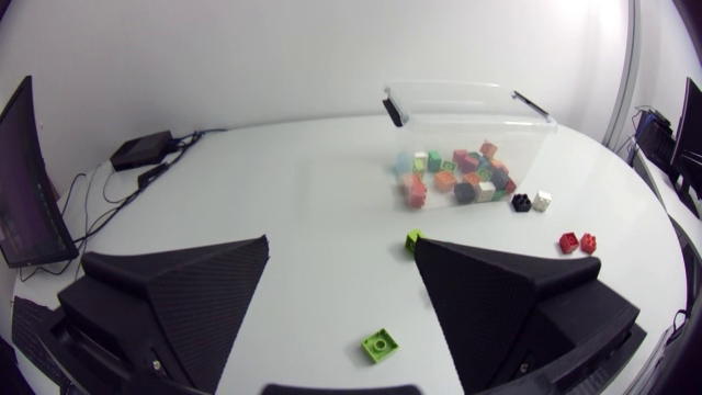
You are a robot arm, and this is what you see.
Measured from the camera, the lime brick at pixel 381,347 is 9.2 in away.
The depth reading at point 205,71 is 23.8 in.
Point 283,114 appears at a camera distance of 28.2 in.
